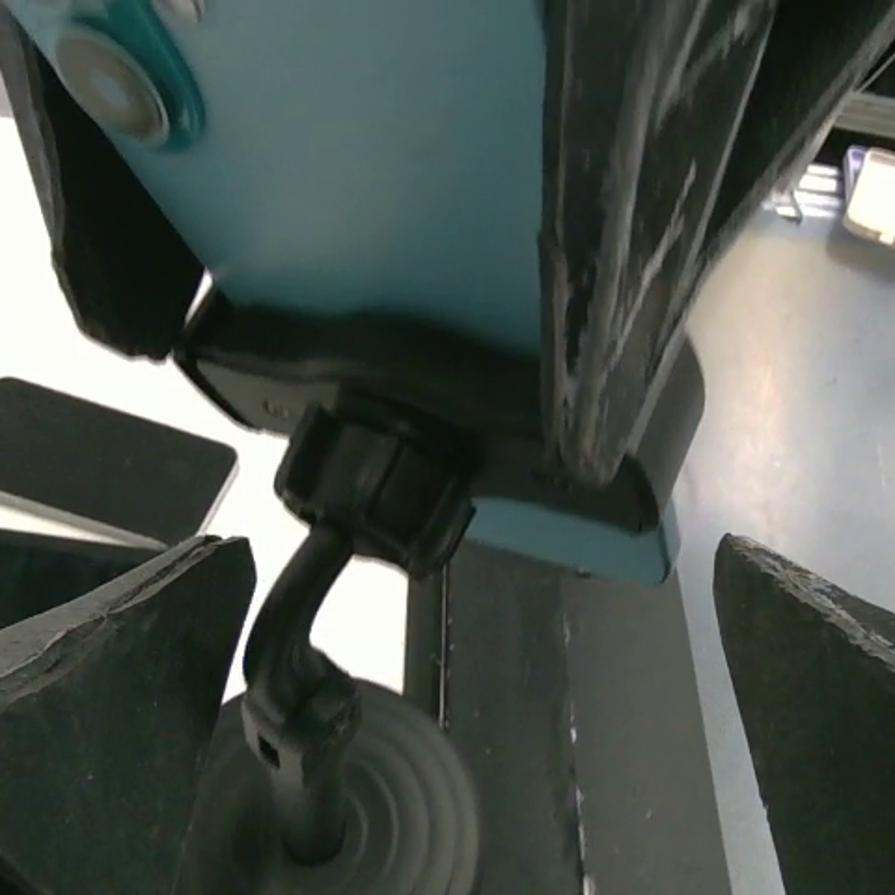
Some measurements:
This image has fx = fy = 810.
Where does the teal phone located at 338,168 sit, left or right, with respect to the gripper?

Easy: left.

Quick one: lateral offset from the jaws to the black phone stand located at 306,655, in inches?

It comes to 1.0 in left.

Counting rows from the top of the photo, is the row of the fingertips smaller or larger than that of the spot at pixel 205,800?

The row number is smaller for the fingertips.

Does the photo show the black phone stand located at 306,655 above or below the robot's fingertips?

In the photo, the black phone stand located at 306,655 is below the robot's fingertips.

